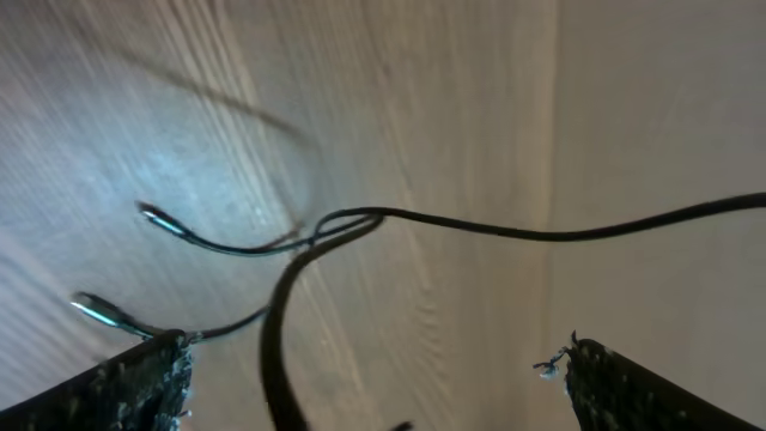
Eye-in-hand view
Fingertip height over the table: 23.0 cm.
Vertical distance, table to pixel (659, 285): 16.1 cm.
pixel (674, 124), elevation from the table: 13.8 cm.
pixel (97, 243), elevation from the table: 0.0 cm.
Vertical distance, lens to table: 28.9 cm.
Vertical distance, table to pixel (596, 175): 6.1 cm.
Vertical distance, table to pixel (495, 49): 0.0 cm.
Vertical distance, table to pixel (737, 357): 26.0 cm.
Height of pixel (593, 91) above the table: 4.8 cm.
